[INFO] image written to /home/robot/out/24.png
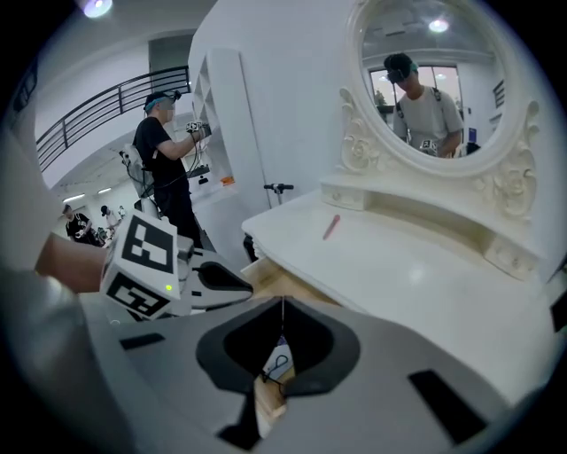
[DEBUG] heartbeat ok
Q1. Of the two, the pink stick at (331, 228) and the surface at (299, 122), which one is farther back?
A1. The surface at (299, 122)

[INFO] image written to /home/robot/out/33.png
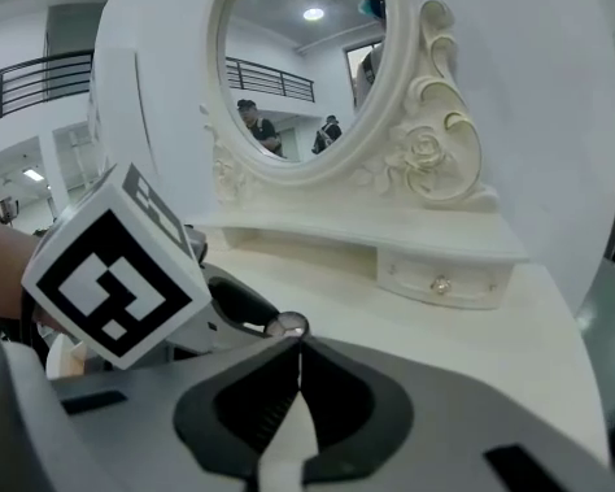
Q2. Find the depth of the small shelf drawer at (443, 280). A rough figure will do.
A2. Around 209 mm

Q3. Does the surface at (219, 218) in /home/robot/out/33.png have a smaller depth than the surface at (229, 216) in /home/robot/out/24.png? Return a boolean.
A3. True

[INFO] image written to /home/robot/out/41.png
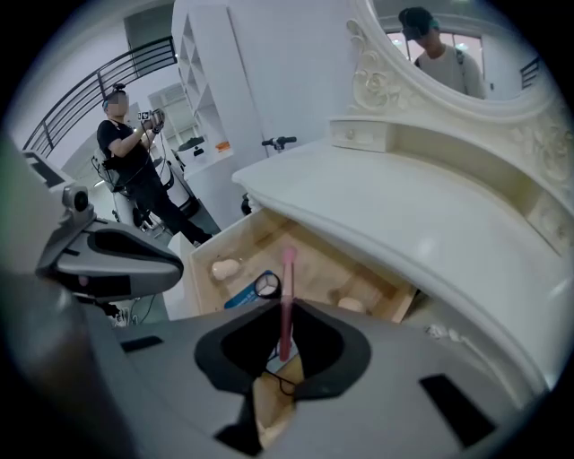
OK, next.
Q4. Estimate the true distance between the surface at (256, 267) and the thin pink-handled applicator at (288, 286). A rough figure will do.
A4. Around 173 mm

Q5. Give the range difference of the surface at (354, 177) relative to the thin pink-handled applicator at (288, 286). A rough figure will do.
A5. Around 80 mm

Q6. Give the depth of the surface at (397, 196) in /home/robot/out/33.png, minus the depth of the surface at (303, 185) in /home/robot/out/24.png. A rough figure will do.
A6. -449 mm

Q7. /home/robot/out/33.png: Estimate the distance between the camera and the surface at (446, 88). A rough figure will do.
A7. Around 195 mm

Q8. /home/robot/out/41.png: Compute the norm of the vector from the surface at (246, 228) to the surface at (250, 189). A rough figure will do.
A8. Around 89 mm

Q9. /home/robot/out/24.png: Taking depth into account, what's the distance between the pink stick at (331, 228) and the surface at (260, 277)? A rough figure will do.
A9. Around 260 mm

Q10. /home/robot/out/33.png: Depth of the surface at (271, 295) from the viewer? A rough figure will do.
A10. Around 315 mm

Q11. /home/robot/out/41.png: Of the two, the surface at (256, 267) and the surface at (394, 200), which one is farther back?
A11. The surface at (256, 267)

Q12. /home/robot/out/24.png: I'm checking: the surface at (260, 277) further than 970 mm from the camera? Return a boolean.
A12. False

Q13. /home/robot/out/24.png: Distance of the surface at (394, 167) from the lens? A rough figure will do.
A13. Around 343 mm

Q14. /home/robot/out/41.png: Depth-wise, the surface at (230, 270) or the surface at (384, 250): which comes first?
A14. The surface at (384, 250)

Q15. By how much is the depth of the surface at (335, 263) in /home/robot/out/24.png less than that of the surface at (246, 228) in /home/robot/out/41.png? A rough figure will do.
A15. 51 mm

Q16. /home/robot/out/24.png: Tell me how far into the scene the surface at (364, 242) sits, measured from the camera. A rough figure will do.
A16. Around 287 mm

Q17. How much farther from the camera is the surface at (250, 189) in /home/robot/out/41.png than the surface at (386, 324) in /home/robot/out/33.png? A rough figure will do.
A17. 39 mm

